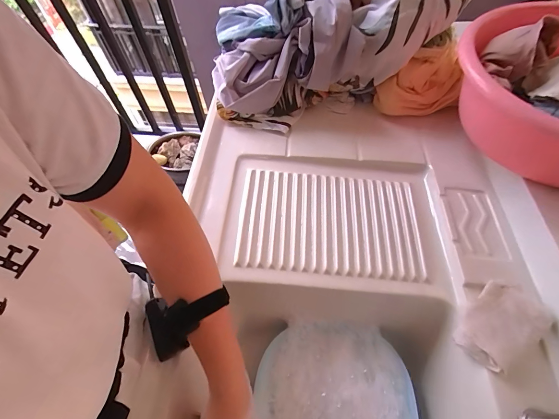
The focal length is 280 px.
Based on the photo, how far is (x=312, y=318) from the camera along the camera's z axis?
1.541 ft

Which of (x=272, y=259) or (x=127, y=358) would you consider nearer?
(x=127, y=358)

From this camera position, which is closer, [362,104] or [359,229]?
[359,229]

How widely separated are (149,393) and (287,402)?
0.214 meters

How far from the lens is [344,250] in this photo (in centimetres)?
44.8

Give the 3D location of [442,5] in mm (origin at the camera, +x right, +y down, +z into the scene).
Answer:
(288, -360, 492)

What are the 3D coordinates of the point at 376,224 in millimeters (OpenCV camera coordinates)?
(166, 25, 481)

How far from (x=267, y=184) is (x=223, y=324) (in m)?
0.262

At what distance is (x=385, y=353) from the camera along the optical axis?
1.480 ft

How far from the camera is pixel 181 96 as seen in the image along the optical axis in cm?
121.6

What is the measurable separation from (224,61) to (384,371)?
1.994ft

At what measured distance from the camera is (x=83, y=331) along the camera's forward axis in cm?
21.1

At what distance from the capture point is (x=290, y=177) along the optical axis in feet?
1.709

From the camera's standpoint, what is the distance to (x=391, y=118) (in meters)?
0.582

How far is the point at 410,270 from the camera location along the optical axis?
16.99 inches

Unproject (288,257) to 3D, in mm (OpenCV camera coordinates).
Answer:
(15, 73, 436)

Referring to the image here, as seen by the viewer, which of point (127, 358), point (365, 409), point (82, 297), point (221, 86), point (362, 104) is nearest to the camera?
point (82, 297)

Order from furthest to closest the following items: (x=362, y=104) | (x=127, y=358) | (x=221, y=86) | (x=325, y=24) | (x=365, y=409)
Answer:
(x=362, y=104) → (x=221, y=86) → (x=325, y=24) → (x=365, y=409) → (x=127, y=358)

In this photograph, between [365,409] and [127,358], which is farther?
[365,409]

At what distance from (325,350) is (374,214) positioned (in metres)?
0.240

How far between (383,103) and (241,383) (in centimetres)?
54.8

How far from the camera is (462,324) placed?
0.381 metres

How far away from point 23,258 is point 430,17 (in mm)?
652
